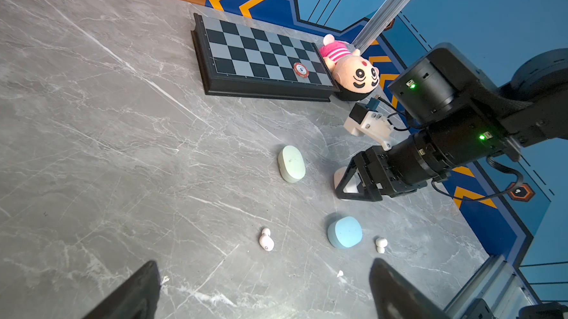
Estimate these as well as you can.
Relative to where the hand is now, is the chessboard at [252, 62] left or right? left
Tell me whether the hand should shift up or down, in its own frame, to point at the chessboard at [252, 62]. up
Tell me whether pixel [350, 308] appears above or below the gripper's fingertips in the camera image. below
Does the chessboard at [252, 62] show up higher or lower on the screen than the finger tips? higher
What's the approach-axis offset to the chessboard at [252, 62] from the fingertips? 15.3 inches
